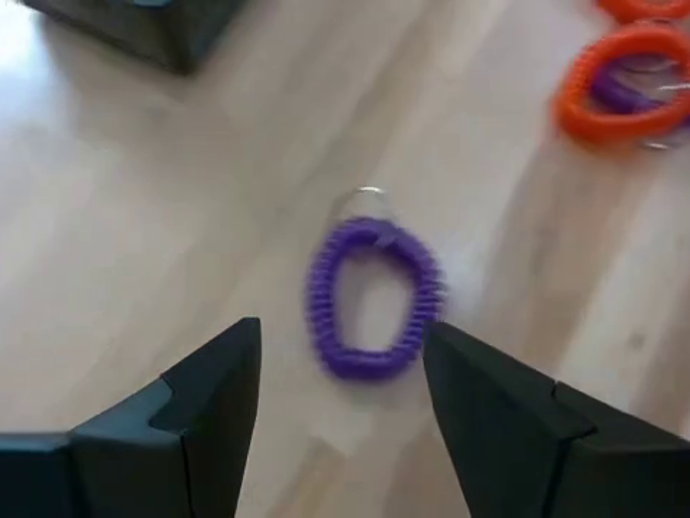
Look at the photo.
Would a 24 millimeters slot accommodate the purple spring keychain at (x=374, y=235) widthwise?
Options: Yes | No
No
